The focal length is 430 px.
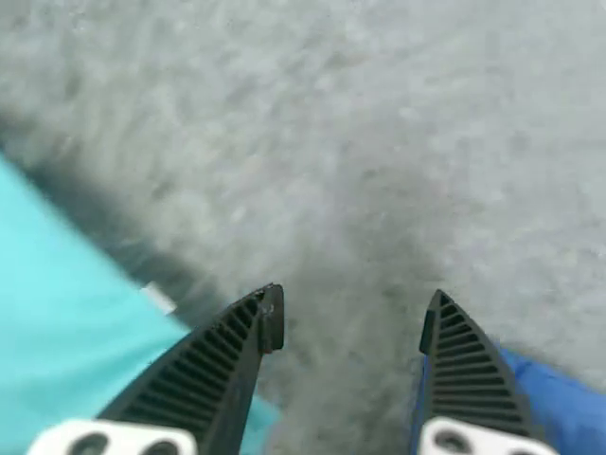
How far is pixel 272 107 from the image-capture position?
0.190m

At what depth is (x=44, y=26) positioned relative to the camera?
6.24 inches

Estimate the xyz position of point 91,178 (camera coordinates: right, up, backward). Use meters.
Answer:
(-0.083, 0.019, -0.162)

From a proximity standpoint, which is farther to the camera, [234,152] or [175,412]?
[234,152]

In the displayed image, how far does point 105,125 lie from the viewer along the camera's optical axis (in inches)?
6.48

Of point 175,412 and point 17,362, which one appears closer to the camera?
point 175,412

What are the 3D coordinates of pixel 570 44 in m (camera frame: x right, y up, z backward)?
(0.159, 0.113, -0.264)

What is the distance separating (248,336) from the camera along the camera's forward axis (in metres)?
0.110

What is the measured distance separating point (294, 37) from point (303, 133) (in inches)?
1.73

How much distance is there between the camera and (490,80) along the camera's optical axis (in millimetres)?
238

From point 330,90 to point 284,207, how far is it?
0.060m

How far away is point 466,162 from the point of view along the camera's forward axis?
0.751ft

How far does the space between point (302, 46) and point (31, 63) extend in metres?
0.109

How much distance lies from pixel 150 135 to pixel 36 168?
41mm

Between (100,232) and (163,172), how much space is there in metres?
0.033

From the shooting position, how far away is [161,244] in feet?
0.557

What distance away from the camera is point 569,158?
0.258 meters

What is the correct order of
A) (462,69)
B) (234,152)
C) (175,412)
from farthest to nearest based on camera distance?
(462,69) → (234,152) → (175,412)

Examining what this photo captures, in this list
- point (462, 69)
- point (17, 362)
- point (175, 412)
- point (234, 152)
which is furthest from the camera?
point (462, 69)

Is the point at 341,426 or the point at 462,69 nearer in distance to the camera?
the point at 341,426

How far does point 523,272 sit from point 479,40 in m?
0.131

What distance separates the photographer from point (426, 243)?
0.711 ft

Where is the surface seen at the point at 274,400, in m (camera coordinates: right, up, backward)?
(-0.016, -0.074, -0.183)
